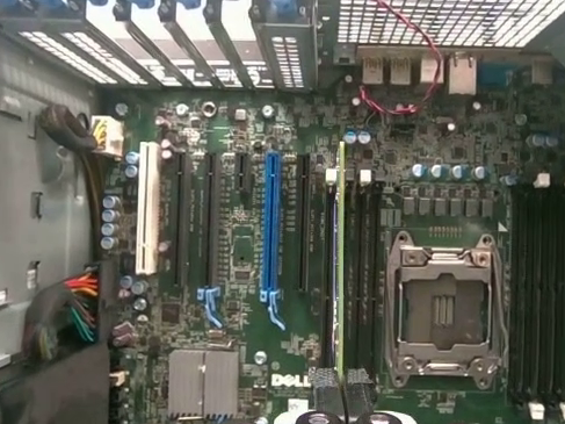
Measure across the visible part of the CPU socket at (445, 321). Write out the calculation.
Real size ≈ 8.4 cm
Opposite edges: (444, 375), (448, 248)
Size in the image = sqrt((448 - 444)^2 + (375 - 248)^2) = 127 px
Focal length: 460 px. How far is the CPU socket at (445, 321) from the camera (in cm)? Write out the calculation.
Distance from the camera = focal length * real size / size in the image = 460 * 8.4 / 127 = 30.4 cm
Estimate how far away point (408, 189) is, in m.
0.307
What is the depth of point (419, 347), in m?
0.299
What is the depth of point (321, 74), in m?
0.307
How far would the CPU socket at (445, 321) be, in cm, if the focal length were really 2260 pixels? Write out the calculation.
Distance from the camera = focal length * real size / size in the image = 2260 * 8.4 / 127 = 149.5 cm
